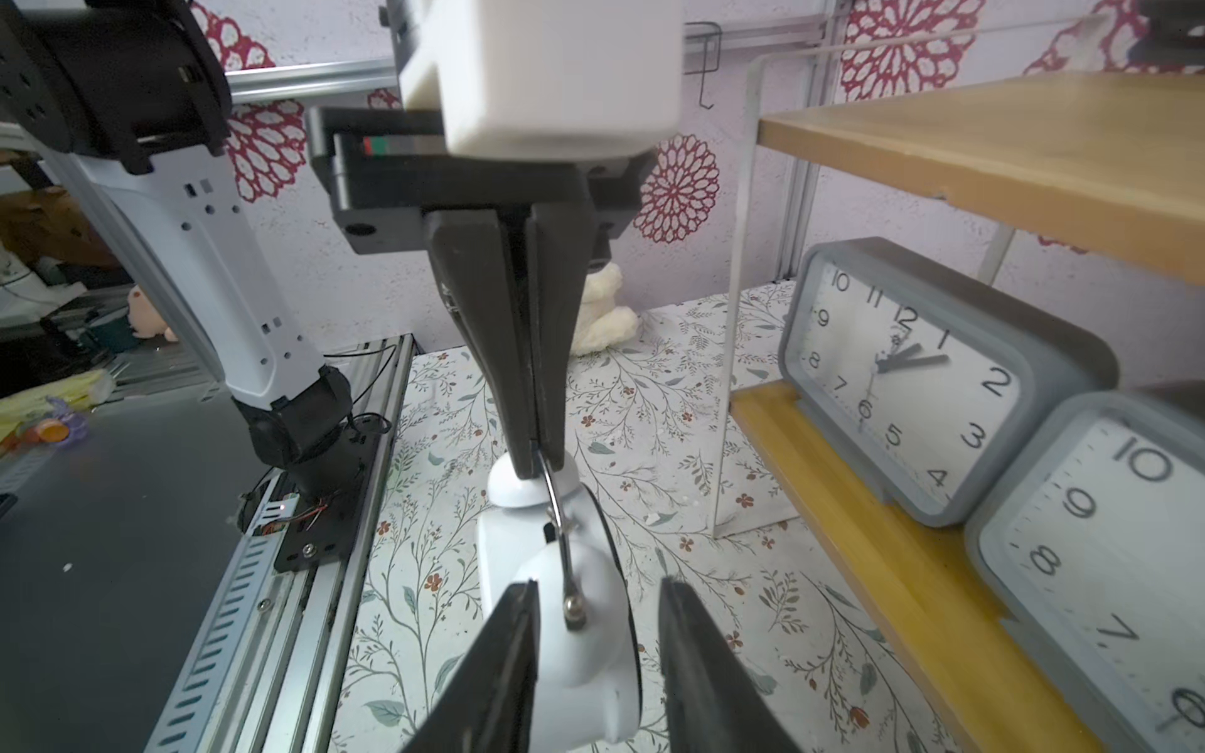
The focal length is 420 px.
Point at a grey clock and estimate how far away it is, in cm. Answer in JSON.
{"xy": [931, 369], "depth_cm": 21.1}
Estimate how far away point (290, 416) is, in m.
0.382
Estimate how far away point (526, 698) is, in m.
0.082
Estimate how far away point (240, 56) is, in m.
0.525
